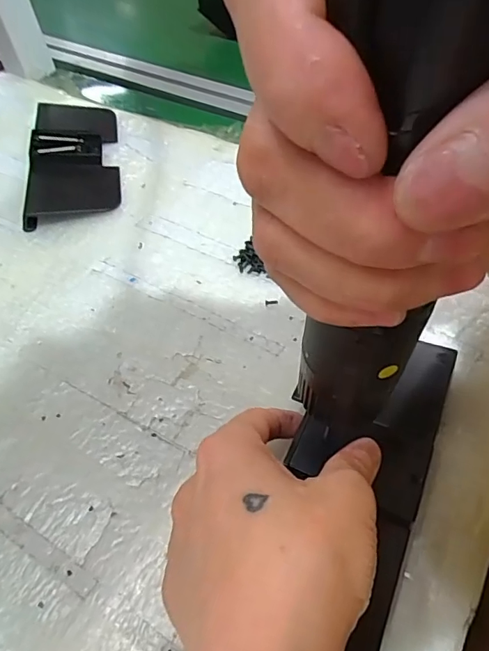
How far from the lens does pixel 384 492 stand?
0.698 feet

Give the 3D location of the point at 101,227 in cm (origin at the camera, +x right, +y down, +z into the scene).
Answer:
(-10.9, -7.5, 37.0)

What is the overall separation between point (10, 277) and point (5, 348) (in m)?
0.064

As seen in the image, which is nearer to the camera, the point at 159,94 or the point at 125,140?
the point at 125,140

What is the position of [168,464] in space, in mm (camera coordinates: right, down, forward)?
(-39, 72, 254)

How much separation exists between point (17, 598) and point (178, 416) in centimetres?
11.0

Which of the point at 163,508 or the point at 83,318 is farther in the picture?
the point at 83,318

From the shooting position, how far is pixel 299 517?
0.147 m

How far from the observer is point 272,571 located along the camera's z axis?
13.3 cm

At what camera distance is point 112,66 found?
538 millimetres

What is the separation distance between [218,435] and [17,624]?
128 mm

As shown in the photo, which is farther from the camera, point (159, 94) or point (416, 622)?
point (159, 94)

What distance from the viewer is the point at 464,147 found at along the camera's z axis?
0.242 feet

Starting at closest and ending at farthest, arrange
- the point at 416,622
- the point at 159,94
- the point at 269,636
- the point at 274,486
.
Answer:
the point at 269,636
the point at 274,486
the point at 416,622
the point at 159,94

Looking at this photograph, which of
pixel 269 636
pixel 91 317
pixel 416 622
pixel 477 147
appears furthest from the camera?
pixel 91 317

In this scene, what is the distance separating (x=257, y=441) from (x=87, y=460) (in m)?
0.117

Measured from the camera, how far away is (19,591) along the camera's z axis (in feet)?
0.726

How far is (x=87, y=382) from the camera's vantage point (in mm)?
286

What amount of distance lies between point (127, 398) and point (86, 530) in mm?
72

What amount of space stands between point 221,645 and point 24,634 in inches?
5.33

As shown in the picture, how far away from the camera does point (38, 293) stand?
13.12 inches

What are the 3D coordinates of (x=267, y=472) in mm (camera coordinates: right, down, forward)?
(8, 50, 167)

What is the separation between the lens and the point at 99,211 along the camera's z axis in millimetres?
378
